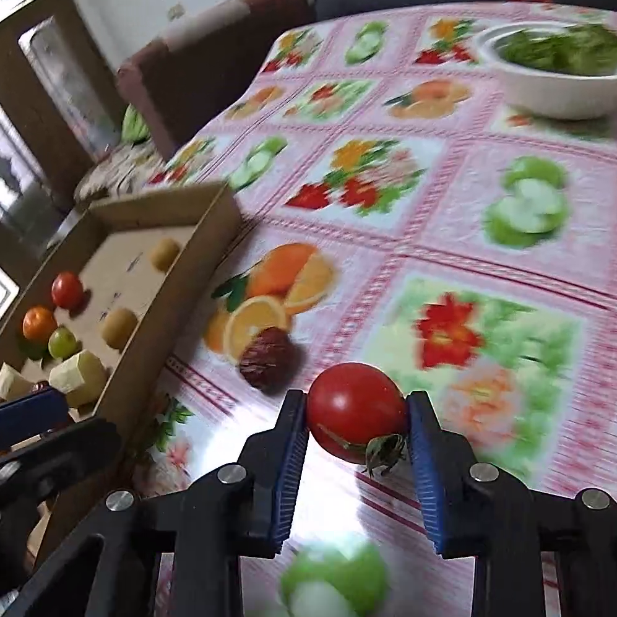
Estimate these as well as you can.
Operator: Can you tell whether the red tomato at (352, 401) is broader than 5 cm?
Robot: No
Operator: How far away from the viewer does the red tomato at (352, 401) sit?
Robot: ~10.6 cm
